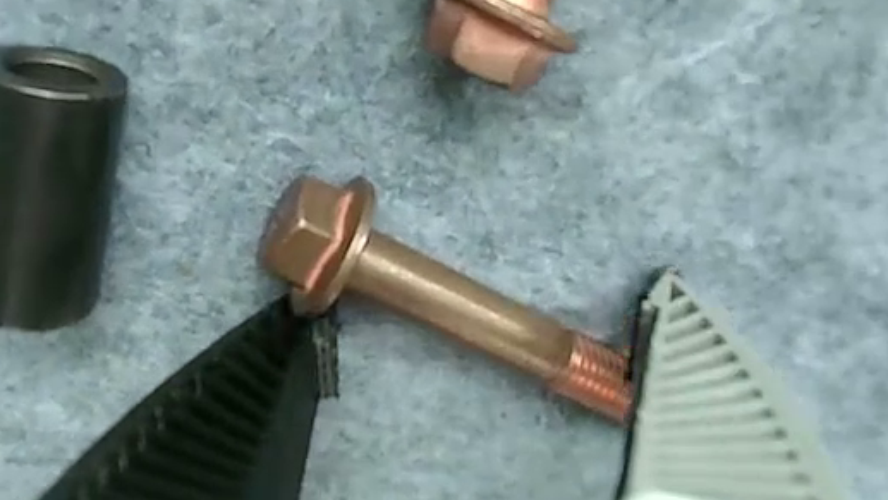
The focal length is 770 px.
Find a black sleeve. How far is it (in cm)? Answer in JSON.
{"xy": [42, 186], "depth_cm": 9.4}
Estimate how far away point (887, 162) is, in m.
0.112
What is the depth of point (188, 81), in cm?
10.5
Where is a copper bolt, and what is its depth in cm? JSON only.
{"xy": [437, 310], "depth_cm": 11.1}
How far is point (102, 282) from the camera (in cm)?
11.6
